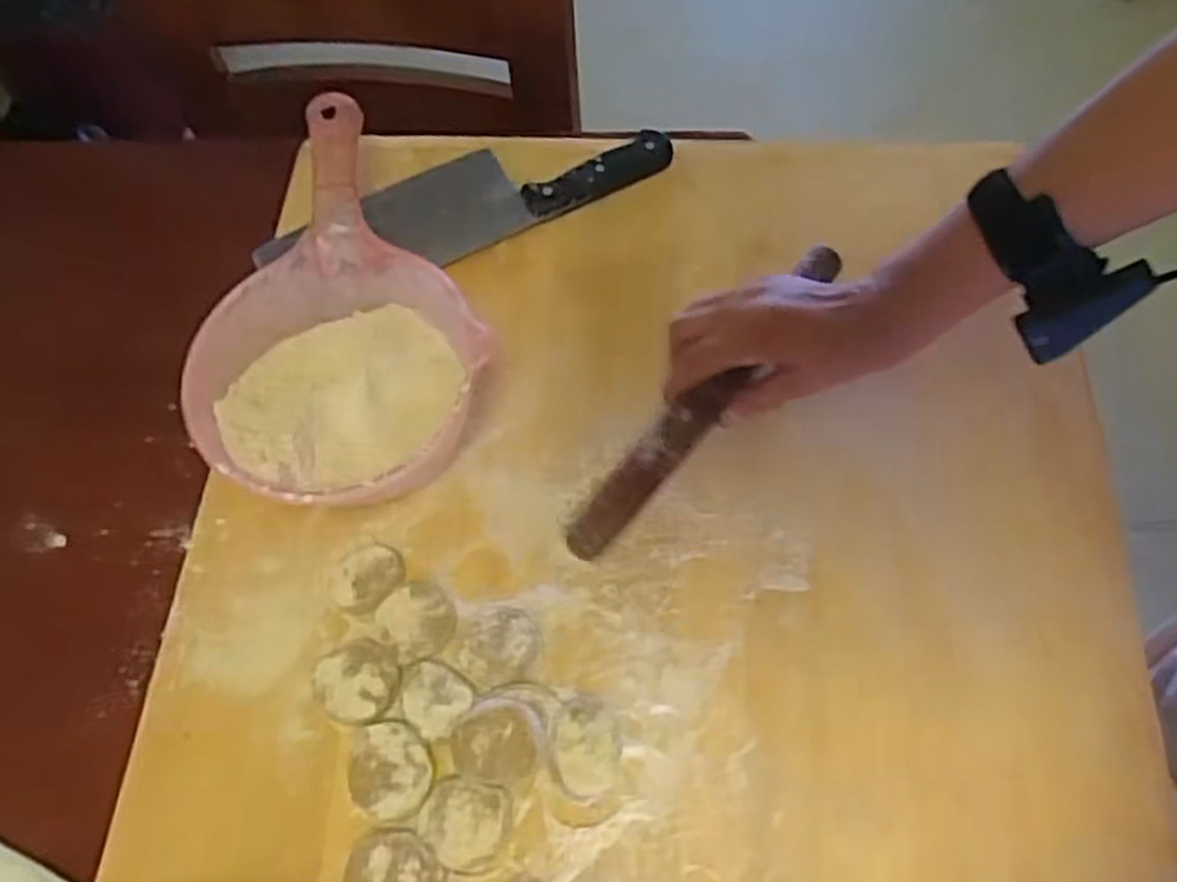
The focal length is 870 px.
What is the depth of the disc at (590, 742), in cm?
45.6
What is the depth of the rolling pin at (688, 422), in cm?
50.7
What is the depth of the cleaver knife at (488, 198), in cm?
61.2
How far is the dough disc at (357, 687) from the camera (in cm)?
46.9
